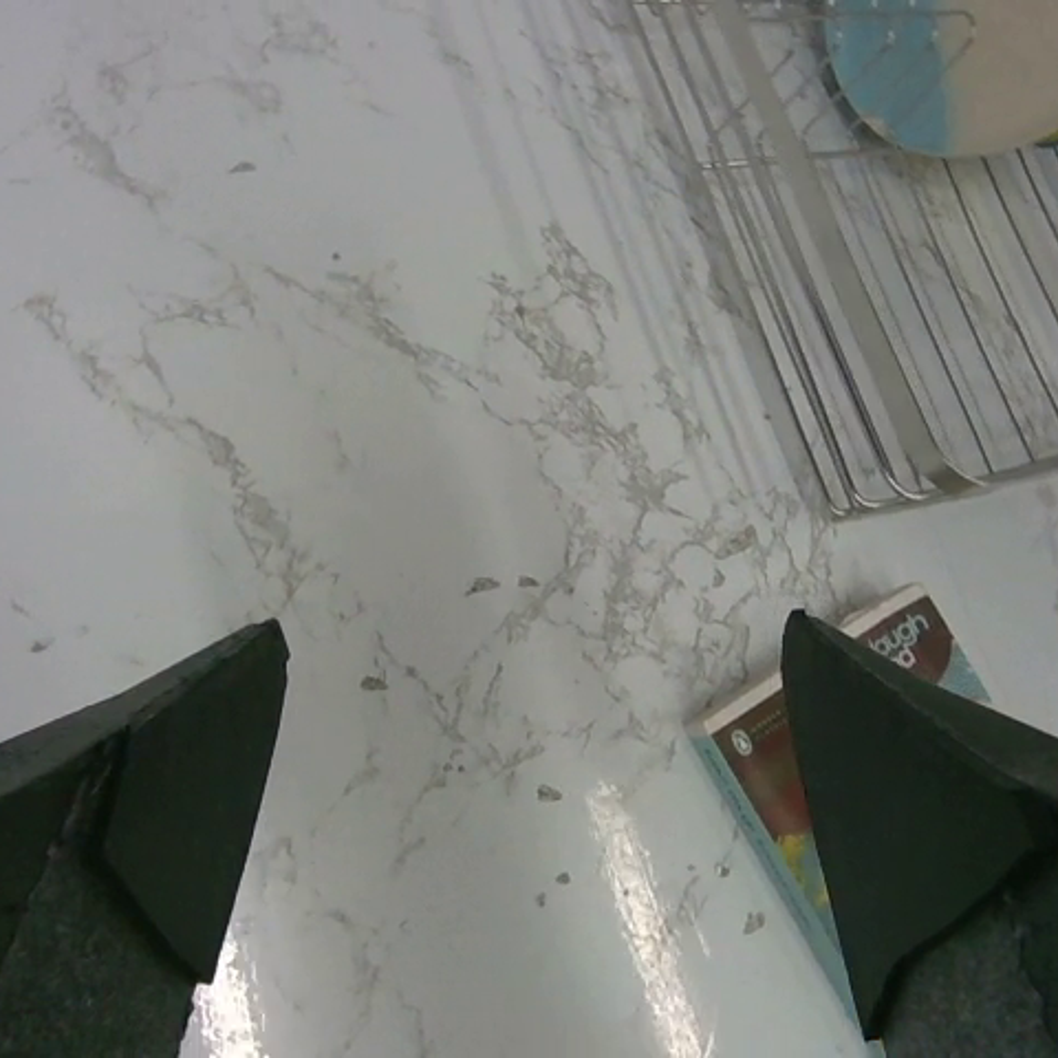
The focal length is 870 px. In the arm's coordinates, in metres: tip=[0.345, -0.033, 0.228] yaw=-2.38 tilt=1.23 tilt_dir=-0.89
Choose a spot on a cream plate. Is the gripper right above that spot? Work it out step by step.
Cream plate: pixel (1026, 69)
Going straight down, the gripper lands at: (420, 754)
Offset right in the picture ≈ 0.278 m
Offset up in the picture ≈ 0.328 m
Picture right, in the arm's axes = (cos(yaw), sin(yaw)) = (cos(-2.38), sin(-2.38)) = (-0.724, -0.690)
Picture up, in the arm's axes = (-sin(yaw), cos(yaw)) = (0.690, -0.724)
Move = offset right · picture right + offset up · picture up = 0.278 · (-0.724, -0.690) + 0.328 · (0.690, -0.724) = (0.025, -0.429) m
New position = tip + move = (0.345, -0.033) + (0.025, -0.429) = (0.370, -0.462) m
Distance to move = √(0.025² + (-0.429)²) = 0.430 m
Lined up (within 0.02 m)? 0.430 ≥ 0.02, so no
